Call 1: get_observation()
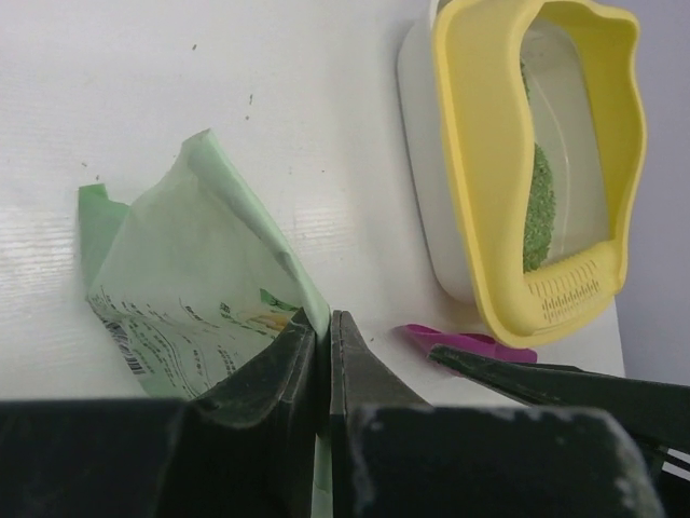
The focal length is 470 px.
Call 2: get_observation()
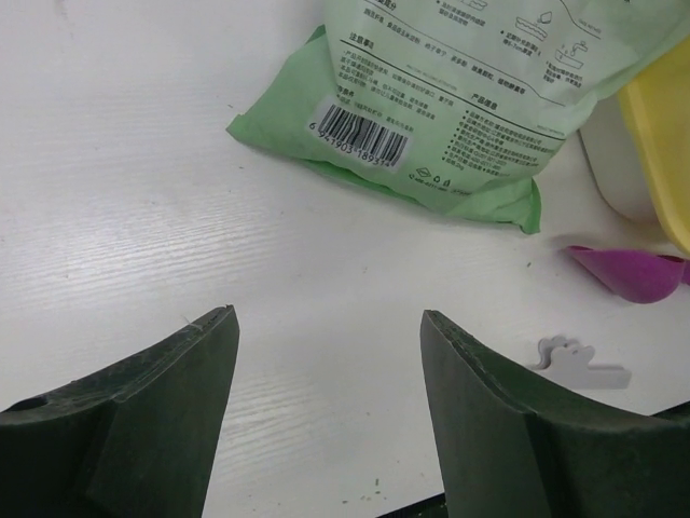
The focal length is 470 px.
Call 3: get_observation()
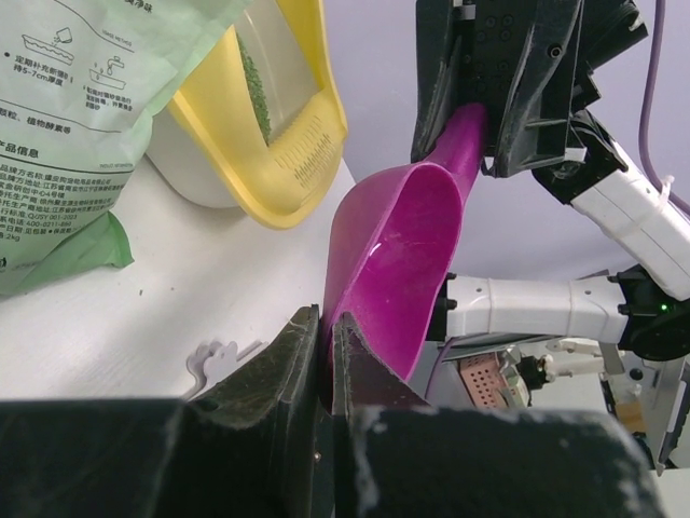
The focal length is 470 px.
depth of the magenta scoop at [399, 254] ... 20.3 cm
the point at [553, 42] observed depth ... 25.3 cm
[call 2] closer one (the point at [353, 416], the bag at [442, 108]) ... The bag at [442, 108]
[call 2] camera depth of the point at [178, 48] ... 34.6 cm
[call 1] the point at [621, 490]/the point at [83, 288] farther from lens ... The point at [83, 288]
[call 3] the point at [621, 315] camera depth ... 49.0 cm
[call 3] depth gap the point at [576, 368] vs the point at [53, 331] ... 108.6 cm
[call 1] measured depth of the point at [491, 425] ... 3.3 cm
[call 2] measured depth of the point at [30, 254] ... 30.8 cm
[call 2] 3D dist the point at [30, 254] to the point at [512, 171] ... 33.4 cm
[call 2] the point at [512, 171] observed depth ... 33.2 cm
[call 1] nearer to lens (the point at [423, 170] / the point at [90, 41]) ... The point at [90, 41]
